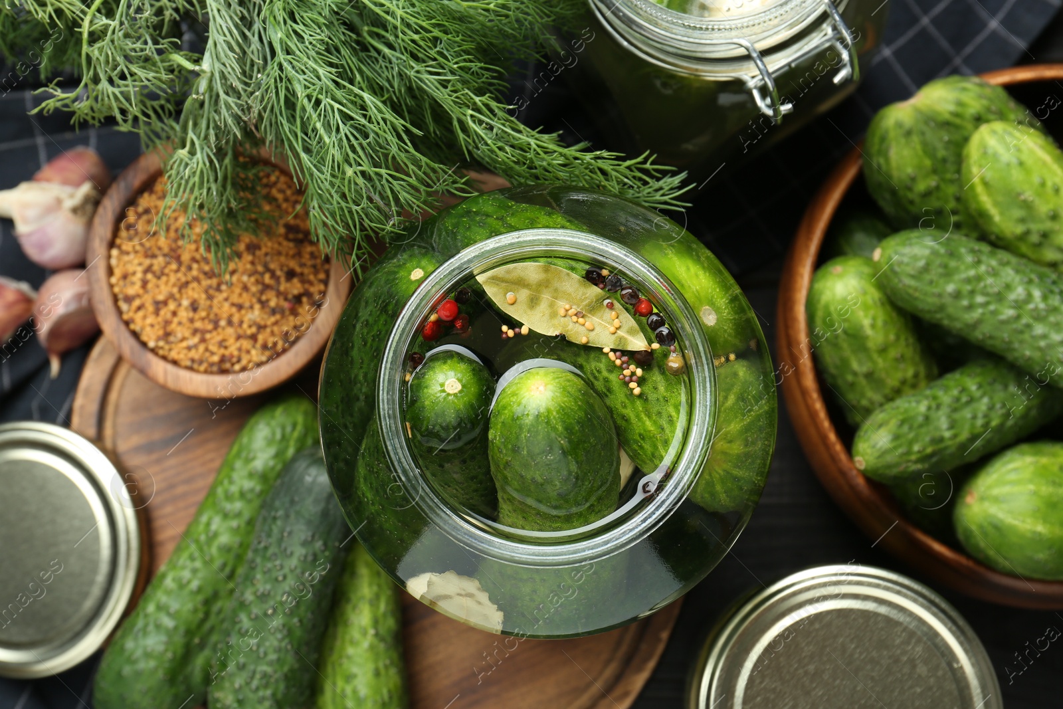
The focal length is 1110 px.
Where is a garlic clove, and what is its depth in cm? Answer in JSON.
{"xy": [64, 315], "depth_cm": 38.3}
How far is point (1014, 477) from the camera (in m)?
0.327
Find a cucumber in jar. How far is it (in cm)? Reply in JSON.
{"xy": [453, 428], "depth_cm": 26.6}
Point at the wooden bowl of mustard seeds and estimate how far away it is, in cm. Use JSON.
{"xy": [210, 305], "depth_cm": 37.4}
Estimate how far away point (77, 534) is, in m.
0.384
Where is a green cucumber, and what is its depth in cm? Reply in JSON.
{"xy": [364, 357], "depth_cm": 29.0}
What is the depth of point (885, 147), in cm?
34.0
